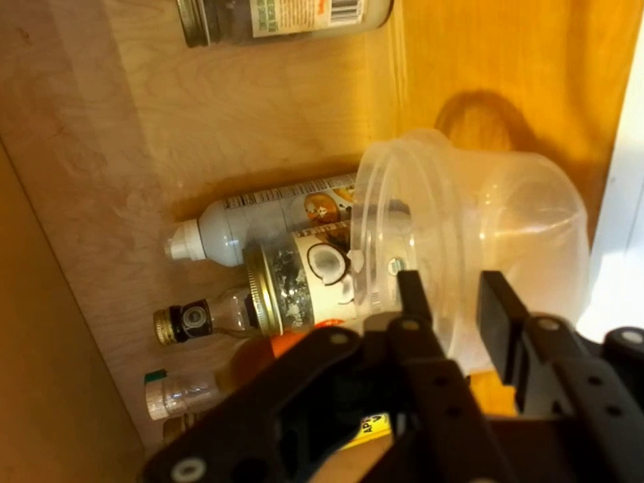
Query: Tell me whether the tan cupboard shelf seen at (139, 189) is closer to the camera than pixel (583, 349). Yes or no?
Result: no
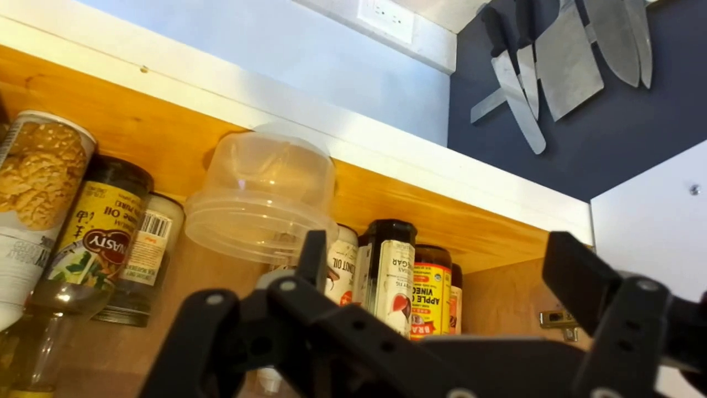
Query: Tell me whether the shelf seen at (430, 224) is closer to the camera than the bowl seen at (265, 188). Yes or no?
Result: no
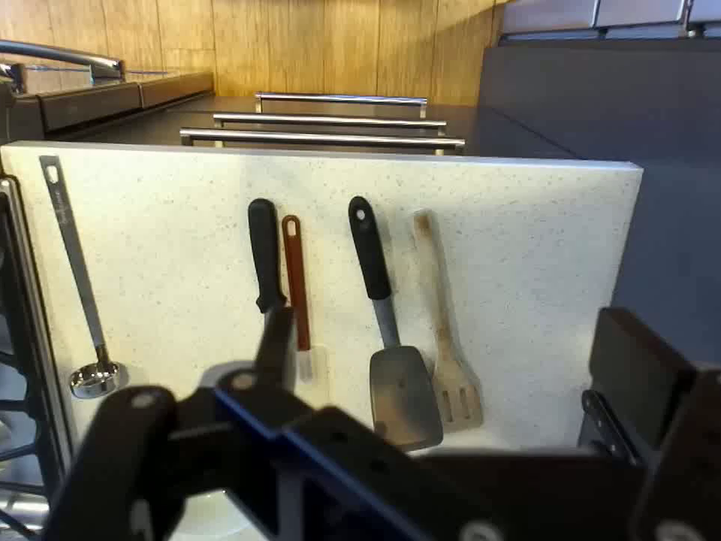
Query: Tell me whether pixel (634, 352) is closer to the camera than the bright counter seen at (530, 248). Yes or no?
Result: yes
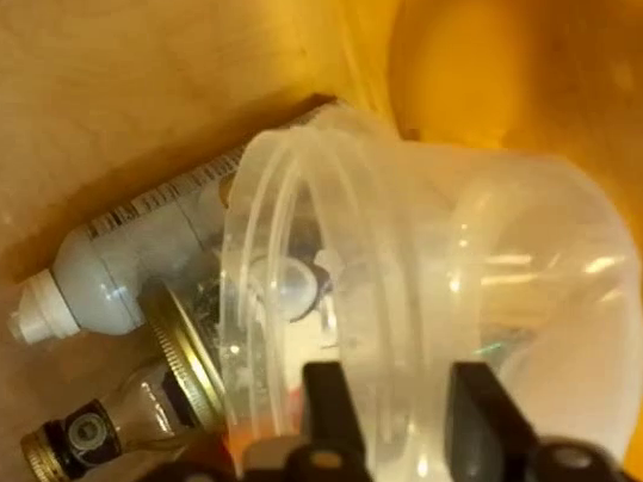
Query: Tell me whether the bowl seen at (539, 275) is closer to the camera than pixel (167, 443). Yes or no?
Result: yes
